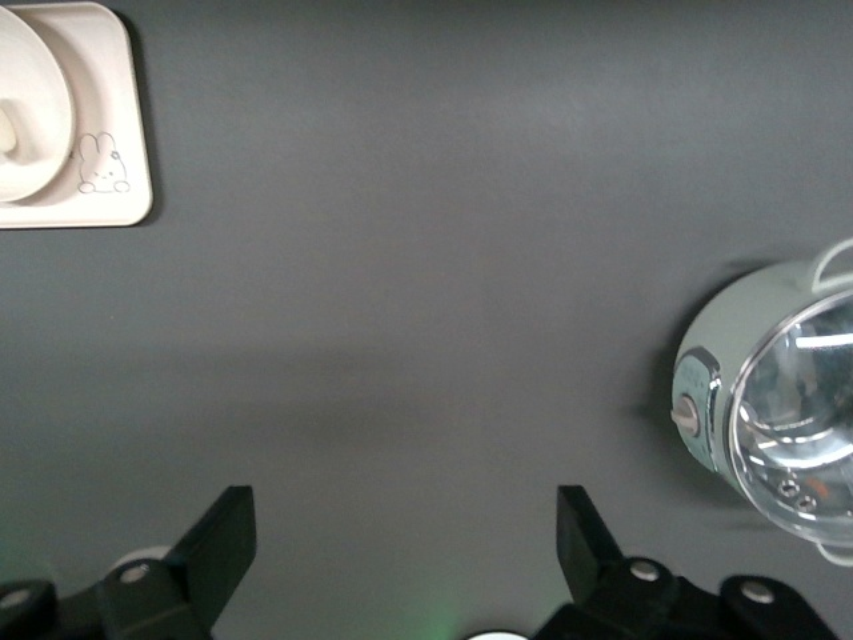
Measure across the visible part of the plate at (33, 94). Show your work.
Real size ≈ 16.0 cm
Opposite edges: (37, 35), (37, 191)
Size in the image = 191 - 35 = 156 px
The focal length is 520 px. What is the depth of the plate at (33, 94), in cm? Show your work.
Depth = focal length × real size / size in the image = 520 × 16.0 / 156 = 53.3 cm
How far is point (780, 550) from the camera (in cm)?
62.1
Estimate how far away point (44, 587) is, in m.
0.103
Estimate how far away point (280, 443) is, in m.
0.631
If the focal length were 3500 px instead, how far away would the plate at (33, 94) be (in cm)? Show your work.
Depth = focal length × real size / size in the image = 3500 × 16.0 / 156 = 359.0 cm
